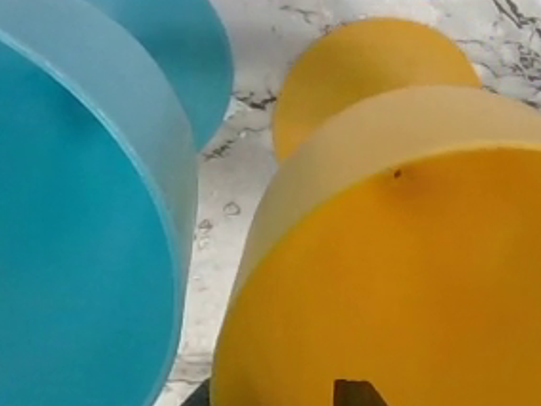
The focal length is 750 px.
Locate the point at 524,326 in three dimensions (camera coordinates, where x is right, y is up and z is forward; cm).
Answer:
(5.5, -2.7, 15.8)

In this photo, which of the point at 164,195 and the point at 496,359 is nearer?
the point at 164,195

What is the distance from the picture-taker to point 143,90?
4.91 inches

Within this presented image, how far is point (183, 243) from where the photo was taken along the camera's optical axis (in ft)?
0.36

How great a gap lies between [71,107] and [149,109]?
0.315 feet

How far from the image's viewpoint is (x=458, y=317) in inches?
6.86

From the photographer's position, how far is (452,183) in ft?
0.62

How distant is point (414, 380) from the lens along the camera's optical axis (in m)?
0.17

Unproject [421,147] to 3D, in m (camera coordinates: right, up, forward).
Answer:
(0.021, 0.007, 0.105)

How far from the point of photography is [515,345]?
0.16 meters

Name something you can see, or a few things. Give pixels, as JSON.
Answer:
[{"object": "orange wine glass", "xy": [467, 315]}]

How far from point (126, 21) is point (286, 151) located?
0.217 ft

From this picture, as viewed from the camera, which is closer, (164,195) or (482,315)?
(164,195)

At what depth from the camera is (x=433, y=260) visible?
186 mm

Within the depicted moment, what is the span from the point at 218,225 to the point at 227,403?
162 mm

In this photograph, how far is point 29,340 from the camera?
0.15 m

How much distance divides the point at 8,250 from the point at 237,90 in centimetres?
11.4

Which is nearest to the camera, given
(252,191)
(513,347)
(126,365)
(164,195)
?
(164,195)
